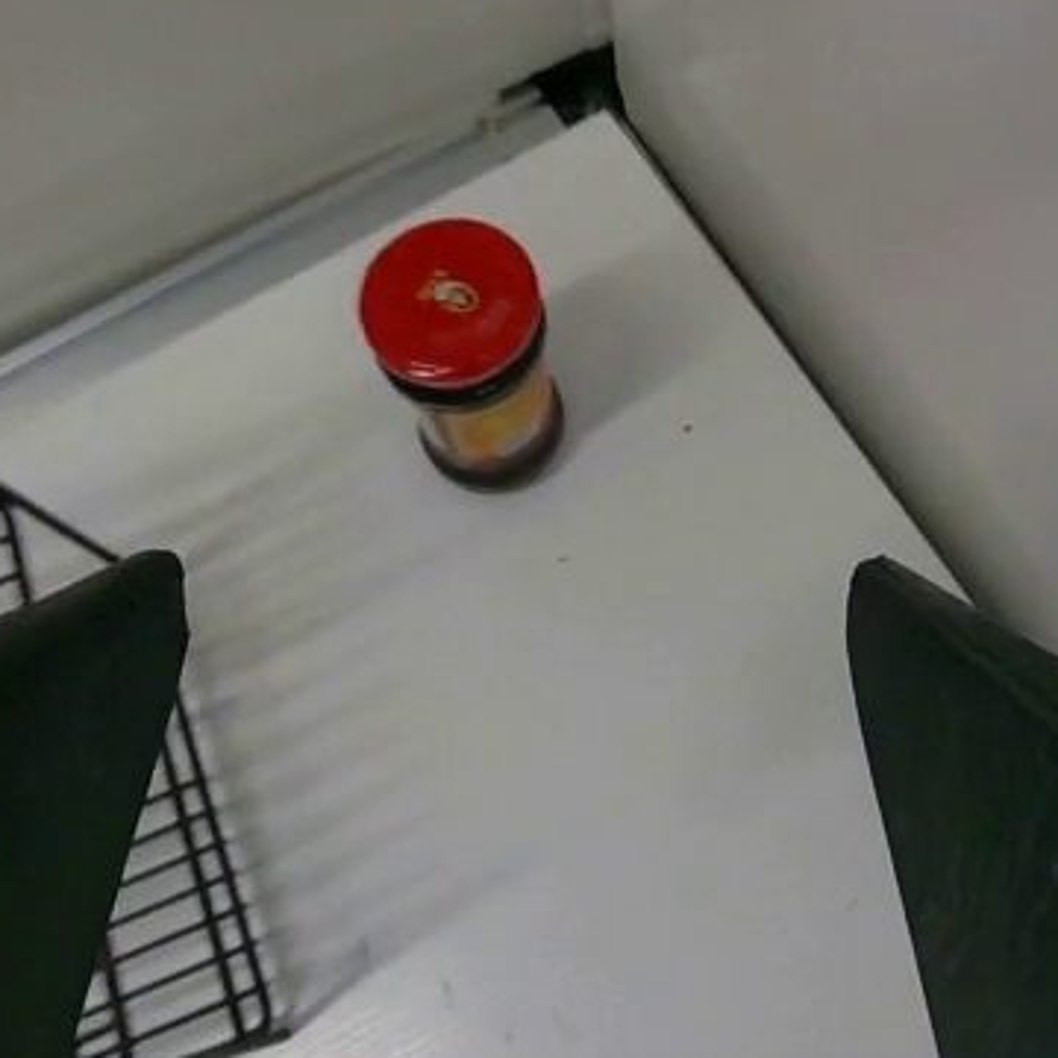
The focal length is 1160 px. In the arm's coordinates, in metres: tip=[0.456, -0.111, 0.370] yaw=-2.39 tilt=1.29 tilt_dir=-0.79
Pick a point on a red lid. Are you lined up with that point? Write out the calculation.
Red lid: pixel (448, 295)
Spot straight below the gripper: (636, 825)
Error right in the image ~ -0.057 m
Error up in the image ~ 0.168 m
Image right, in the arm's axes = (cos(yaw), sin(yaw)) = (cos(-2.39), sin(-2.39)) = (-0.731, -0.683)
Image up, in the arm's axes = (-sin(yaw), cos(yaw)) = (0.683, -0.731)
Move = error right * image right + error up * image up = -0.057 * (-0.731, -0.683) + 0.168 * (0.683, -0.731) = (0.156, -0.084) m
Target = tip + move = (0.456, -0.111) + (0.156, -0.084) = (0.612, -0.195) m
Length of the move = sqrt(0.156**2 + (-0.084)**2) = 0.177 m
Lined up (within 0.02 m)? 0.177 >= 0.02, so no
